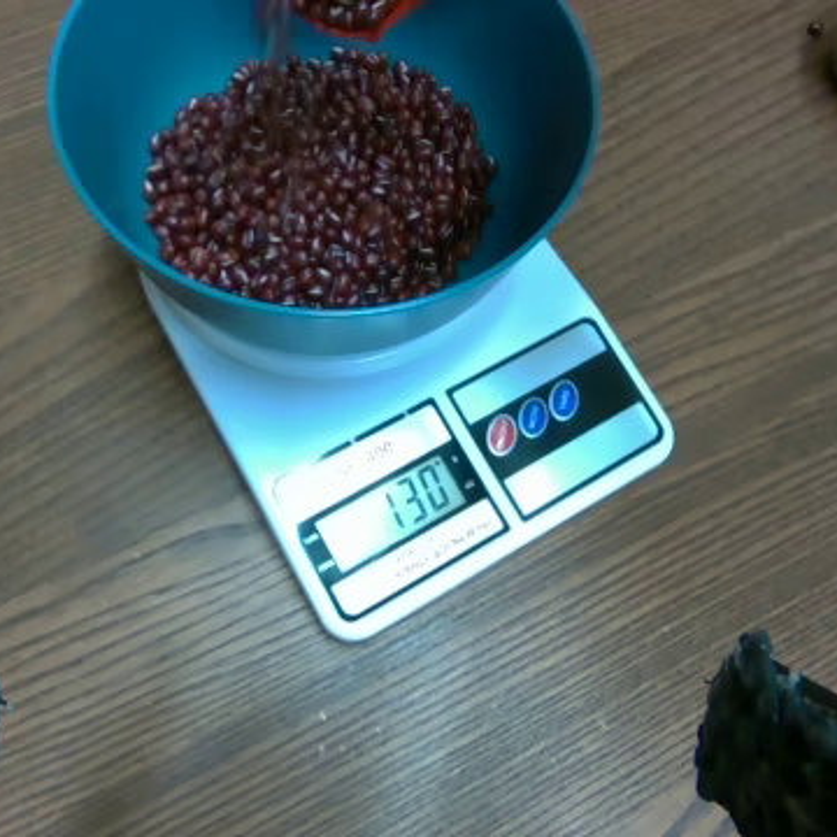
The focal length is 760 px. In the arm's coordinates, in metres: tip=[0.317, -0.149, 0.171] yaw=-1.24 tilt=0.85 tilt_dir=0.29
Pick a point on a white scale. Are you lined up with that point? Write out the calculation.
White scale: at (424, 449)
Spot straight below the gripper: (330, 717)
Gap right in the picture ≈ 0.031 m
Gap up in the picture ≈ 0.091 m
Picture right, in the arm's axes = (cos(yaw), sin(yaw)) = (cos(-1.24), sin(-1.24)) = (0.325, -0.946)
Picture up, in the arm's axes = (-sin(yaw), cos(yaw)) = (0.946, 0.325)
Move = gap right × picture right + gap up × picture up = 0.031 × (0.325, -0.946) + 0.091 × (0.946, 0.325) = (0.096, 0.000) m
Goal = tip + move = (0.317, -0.149) + (0.096, 0.000) = (0.413, -0.149) m
Distance to move = √(0.096² + 0.000²) = 0.096 m
Lined up (within 0.02 m)? 0.096 ≥ 0.02, so no
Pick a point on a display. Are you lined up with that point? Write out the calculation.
Display: at (419, 496)
Spot straight below the gripper: (330, 717)
Gap right in the picture ≈ 0.029 m
Gap up in the picture ≈ 0.073 m
Picture right, in the arm's axes = (cos(yaw), sin(yaw)) = (cos(-1.24), sin(-1.24)) = (0.325, -0.946)
Picture up, in the arm's axes = (-sin(yaw), cos(yaw)) = (0.946, 0.325)
Move = gap right × picture right + gap up × picture up = 0.029 × (0.325, -0.946) + 0.073 × (0.946, 0.325) = (0.078, -0.004) m
Goal = tip + move = (0.317, -0.149) + (0.078, -0.004) = (0.395, -0.153) m
Distance to move = √(0.078² + (-0.004)²) = 0.078 m
Lined up (within 0.02 m)? 0.078 ≥ 0.02, so no
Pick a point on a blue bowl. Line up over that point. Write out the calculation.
Blue bowl: at (152, 54)
Spot straight below the gripper: (330, 717)
Gap right in the picture ≈ -0.070 m
Gap up in the picture ≈ 0.215 m
Picture right, in the arm's axes = (cos(yaw), sin(yaw)) = (cos(-1.24), sin(-1.24)) = (0.325, -0.946)
Picture up, in the arm's axes = (-sin(yaw), cos(yaw)) = (0.946, 0.325)
Move = gap right × picture right + gap up × picture up = -0.070 × (0.325, -0.946) + 0.215 × (0.946, 0.325) = (0.181, 0.136) m
Goal = tip + move = (0.317, -0.149) + (0.181, 0.136) = (0.498, -0.013) m
Distance to move = √(0.181² + 0.136²) = 0.226 m
Already lined up (within 0.02 m)? 0.226 ≥ 0.02, so no
